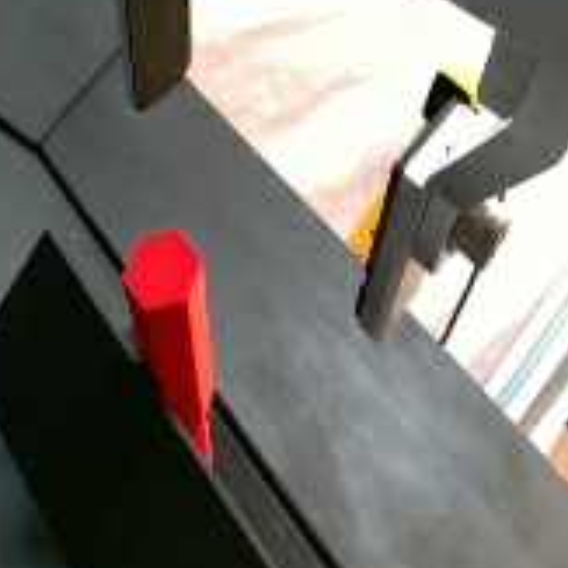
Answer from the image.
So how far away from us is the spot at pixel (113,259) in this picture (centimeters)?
46.2 cm
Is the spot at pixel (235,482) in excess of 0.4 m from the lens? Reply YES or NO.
NO
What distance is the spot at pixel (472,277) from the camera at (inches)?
22.2 in
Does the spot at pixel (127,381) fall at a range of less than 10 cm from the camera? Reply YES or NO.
NO
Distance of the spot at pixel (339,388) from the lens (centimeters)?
44.0 cm
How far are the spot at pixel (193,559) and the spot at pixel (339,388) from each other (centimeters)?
29.8 cm
